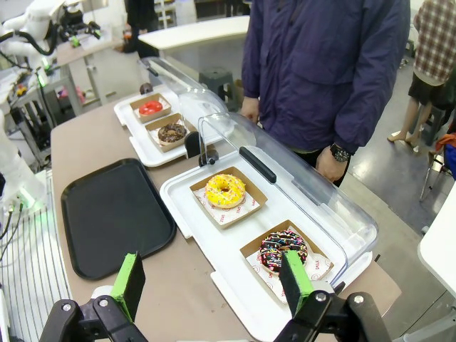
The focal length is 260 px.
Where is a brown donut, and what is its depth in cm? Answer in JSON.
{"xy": [173, 132], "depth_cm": 77.9}
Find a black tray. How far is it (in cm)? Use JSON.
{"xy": [116, 214], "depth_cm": 60.2}
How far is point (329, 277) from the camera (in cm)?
44.5
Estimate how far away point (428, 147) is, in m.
1.99
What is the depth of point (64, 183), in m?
0.69
